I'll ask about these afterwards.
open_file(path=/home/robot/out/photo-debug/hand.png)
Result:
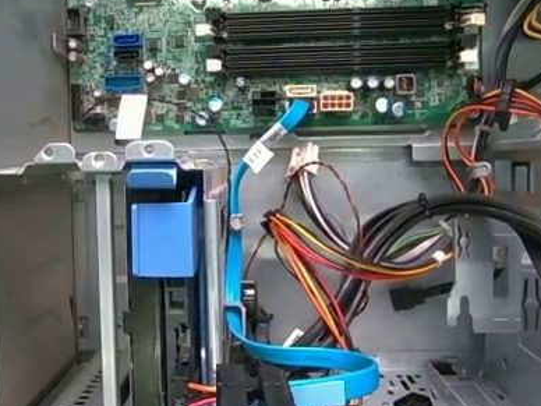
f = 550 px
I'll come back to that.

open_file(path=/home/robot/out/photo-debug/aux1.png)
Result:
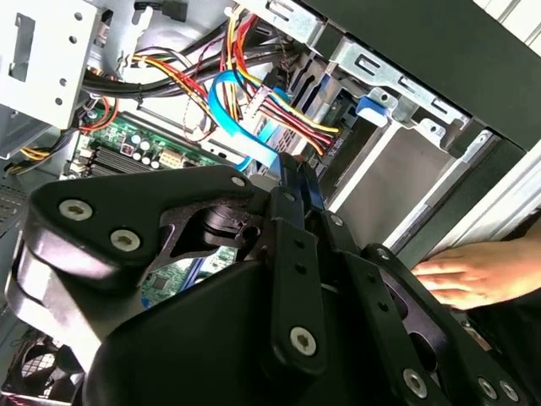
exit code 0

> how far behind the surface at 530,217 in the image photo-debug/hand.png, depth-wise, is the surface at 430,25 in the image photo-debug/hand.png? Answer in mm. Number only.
64
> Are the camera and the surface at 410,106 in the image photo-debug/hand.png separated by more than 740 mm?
No.
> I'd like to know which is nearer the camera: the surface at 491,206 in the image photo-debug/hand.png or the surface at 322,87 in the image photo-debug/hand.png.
surface at 491,206 in the image photo-debug/hand.png
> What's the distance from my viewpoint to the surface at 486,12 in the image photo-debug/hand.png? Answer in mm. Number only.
331
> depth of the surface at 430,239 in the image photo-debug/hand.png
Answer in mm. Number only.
328
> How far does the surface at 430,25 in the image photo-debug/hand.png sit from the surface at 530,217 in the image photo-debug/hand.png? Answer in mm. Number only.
127
